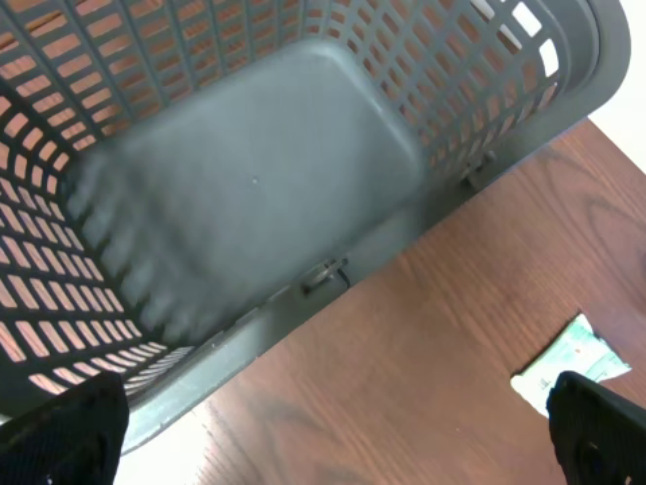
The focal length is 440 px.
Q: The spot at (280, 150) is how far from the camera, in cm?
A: 51.4 cm
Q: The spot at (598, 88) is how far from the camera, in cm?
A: 26.9 cm
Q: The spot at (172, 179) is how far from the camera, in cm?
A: 49.0 cm
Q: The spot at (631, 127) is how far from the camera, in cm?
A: 55.9 cm
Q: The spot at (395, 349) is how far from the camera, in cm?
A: 49.1 cm
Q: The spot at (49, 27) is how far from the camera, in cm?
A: 33.2 cm
